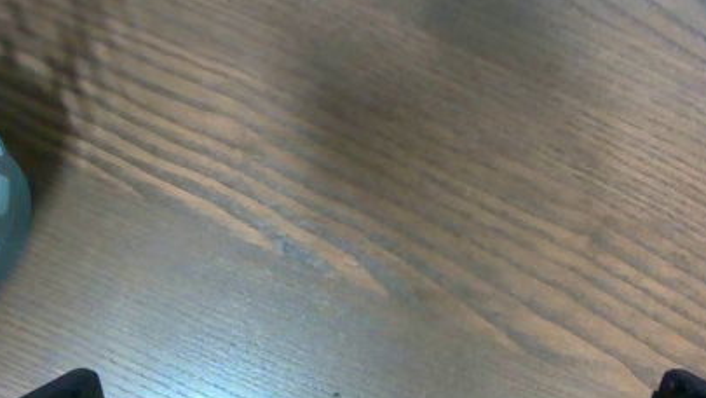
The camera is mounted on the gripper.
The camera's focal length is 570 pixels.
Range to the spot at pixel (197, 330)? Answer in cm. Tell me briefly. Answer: About 28.4 cm from the camera.
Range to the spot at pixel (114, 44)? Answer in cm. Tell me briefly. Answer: About 30.1 cm from the camera.
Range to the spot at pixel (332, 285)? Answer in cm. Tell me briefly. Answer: About 29.1 cm from the camera.
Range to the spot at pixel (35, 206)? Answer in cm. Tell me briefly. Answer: About 28.7 cm from the camera.
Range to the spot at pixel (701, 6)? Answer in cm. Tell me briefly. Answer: About 32.8 cm from the camera.
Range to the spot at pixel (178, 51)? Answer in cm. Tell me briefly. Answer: About 30.3 cm from the camera.
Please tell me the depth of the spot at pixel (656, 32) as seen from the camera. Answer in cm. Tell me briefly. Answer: 32.3 cm or so.
